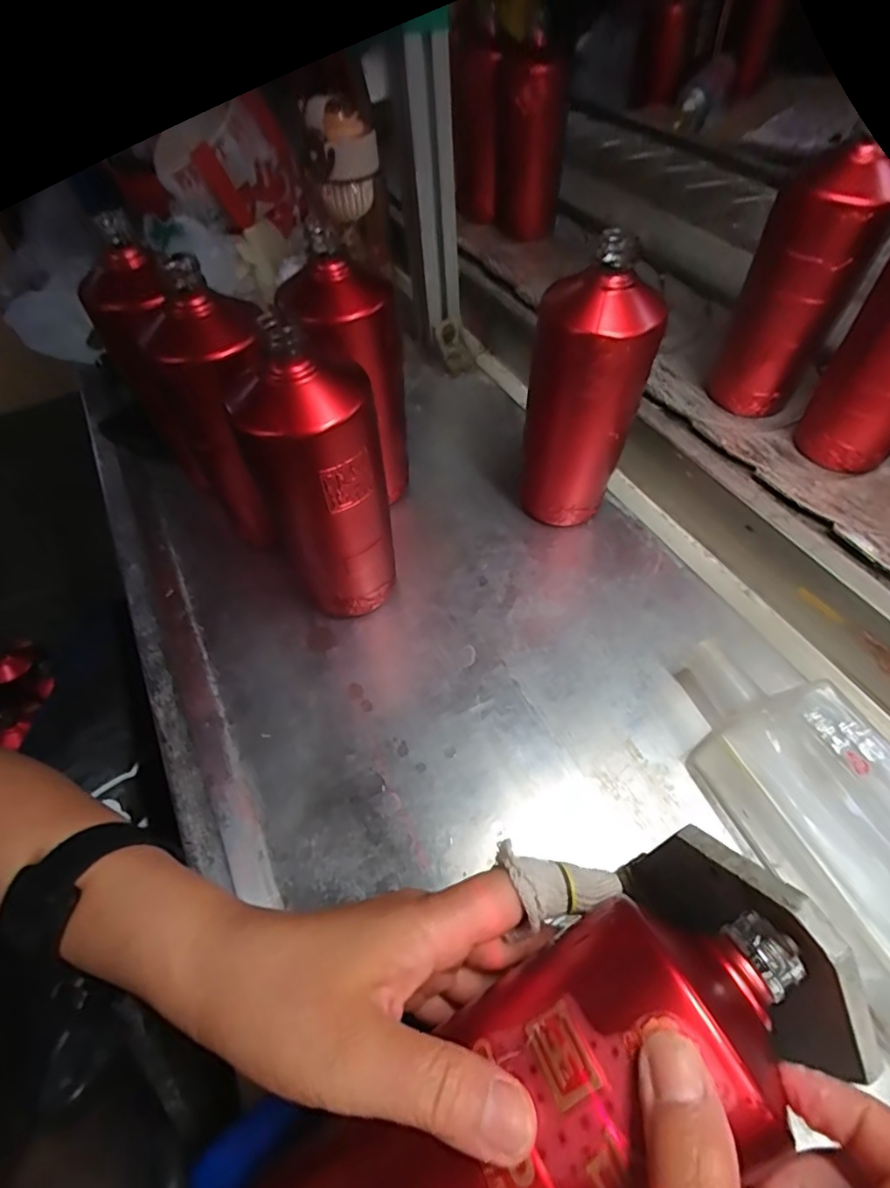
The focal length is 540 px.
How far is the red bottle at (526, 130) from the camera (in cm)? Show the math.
Endpoints: (532, 43), (528, 241)
True span ≈ 28.9 cm
Span in the image = √((532 - 528)² + (241 - 43)²) = 198 px
Depth = focal length · true span / span in the image = 540 · 28.9 / 198 = 78.8 cm
